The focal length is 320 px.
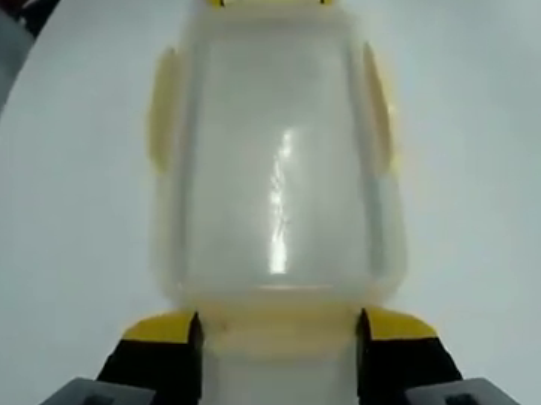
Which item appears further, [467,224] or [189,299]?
[467,224]

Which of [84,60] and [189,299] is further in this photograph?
[84,60]

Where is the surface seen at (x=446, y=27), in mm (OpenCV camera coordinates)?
(141, -135, 196)

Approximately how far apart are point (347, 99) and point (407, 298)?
10.9cm

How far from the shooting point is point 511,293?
0.456ft

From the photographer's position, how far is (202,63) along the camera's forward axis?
0.563 feet

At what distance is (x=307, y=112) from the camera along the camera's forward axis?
0.156m

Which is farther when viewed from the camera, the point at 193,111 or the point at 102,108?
the point at 102,108

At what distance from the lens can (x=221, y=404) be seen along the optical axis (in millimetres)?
132

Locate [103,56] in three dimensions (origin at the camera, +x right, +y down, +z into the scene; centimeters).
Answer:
(-12.7, -10.6, 19.6)

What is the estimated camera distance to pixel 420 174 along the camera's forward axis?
162 millimetres

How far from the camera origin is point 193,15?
20.3 centimetres

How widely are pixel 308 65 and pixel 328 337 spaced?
0.141 metres

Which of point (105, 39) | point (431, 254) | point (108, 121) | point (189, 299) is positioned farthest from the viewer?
point (105, 39)

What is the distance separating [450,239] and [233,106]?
0.136 m

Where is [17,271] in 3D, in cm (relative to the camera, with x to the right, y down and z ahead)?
(-16.0, 5.0, 15.1)

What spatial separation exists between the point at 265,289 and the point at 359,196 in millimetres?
62

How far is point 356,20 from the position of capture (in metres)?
0.196

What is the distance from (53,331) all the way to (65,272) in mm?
37

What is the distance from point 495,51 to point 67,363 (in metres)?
0.371

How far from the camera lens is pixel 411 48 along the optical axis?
0.188m

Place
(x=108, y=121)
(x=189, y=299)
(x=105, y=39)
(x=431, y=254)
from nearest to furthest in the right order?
1. (x=189, y=299)
2. (x=431, y=254)
3. (x=108, y=121)
4. (x=105, y=39)

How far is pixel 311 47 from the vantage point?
0.175 m
